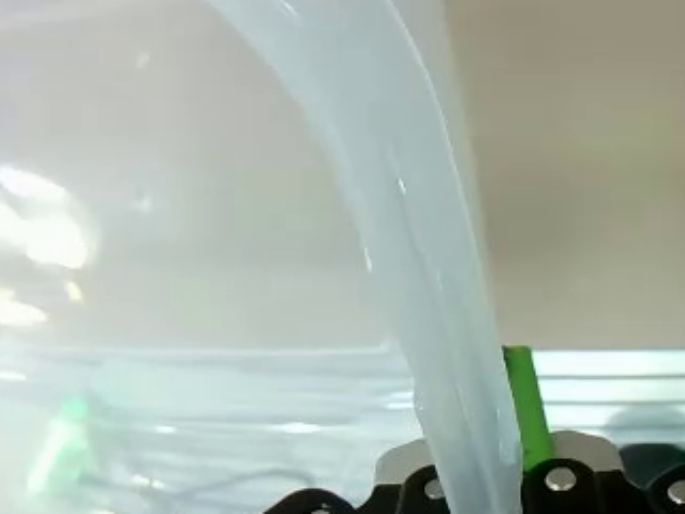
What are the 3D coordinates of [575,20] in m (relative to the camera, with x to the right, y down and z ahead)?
(0.085, -0.089, 0.271)

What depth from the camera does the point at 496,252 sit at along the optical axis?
345mm

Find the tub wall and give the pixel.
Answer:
(114, 120)

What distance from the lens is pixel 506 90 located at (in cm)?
29.7

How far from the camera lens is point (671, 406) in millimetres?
541

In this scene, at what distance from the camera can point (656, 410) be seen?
547 millimetres

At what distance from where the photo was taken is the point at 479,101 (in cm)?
30.2

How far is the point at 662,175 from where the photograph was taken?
30.1cm

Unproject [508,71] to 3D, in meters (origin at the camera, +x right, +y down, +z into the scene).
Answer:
(0.064, -0.072, 0.291)

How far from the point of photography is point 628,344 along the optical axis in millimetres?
360

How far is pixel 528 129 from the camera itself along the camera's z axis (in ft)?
1.00
